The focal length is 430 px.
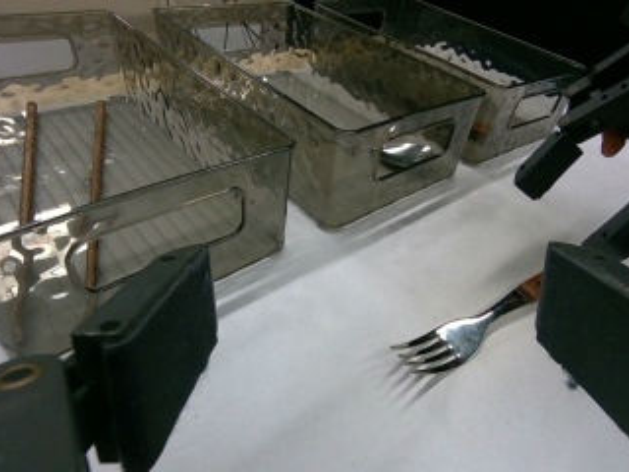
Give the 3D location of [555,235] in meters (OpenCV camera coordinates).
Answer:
(0.187, -0.001, 0.317)

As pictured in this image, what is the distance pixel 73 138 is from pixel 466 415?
13.52 inches

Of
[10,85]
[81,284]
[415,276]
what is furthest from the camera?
[10,85]

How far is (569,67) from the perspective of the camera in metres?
0.409

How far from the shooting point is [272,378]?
20.7 cm

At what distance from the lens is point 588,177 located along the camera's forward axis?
39.3 centimetres

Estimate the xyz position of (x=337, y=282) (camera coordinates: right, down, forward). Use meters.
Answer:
(0.014, 0.028, 0.259)

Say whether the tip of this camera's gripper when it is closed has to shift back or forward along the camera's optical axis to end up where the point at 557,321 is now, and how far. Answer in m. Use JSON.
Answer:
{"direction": "back", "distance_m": 0.026}

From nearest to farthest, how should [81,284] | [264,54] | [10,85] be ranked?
[81,284]
[10,85]
[264,54]

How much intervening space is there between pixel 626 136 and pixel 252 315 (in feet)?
0.792

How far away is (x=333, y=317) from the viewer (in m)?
0.238

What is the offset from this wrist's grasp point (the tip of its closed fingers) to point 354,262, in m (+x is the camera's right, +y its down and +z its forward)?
(0.009, 0.009, 0.161)

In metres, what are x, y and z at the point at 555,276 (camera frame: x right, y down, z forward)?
(0.051, 0.008, 0.086)

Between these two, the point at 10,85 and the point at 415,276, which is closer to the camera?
the point at 415,276

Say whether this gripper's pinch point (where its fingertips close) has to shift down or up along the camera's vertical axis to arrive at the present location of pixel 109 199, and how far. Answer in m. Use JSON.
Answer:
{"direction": "up", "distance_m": 0.022}

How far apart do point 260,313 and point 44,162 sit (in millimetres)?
211

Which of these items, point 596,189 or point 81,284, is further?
point 596,189

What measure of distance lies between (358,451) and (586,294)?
0.139 meters

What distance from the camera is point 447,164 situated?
344 millimetres

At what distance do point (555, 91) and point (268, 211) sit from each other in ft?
1.052

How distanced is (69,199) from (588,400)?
333 mm

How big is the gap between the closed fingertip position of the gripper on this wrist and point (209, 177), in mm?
115

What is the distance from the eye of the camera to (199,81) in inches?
11.22

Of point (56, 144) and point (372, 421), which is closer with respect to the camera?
point (372, 421)

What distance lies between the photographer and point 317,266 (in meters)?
0.267

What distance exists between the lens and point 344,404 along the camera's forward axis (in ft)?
0.655

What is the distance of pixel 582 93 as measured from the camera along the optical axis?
24.3cm
